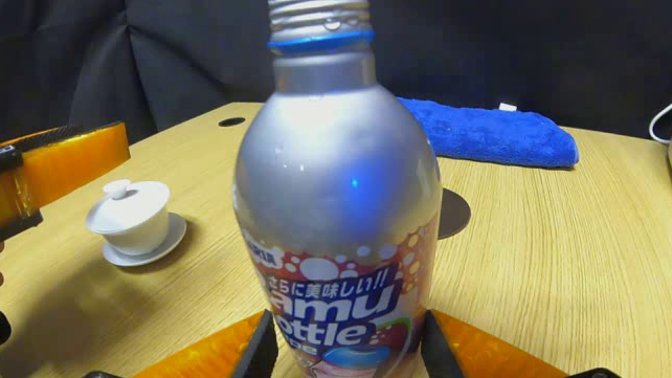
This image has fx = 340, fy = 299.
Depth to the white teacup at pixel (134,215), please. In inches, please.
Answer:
The camera is 9.8 in from the white teacup at pixel (134,215).
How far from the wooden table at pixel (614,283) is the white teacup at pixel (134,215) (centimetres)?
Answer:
I get 38.8 cm.
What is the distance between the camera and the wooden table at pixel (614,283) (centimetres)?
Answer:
Looks like 17.6 cm.
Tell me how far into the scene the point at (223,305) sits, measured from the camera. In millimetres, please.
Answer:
Its depth is about 216 mm.
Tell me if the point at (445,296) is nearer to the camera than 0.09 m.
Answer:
No
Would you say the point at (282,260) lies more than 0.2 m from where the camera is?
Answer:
No
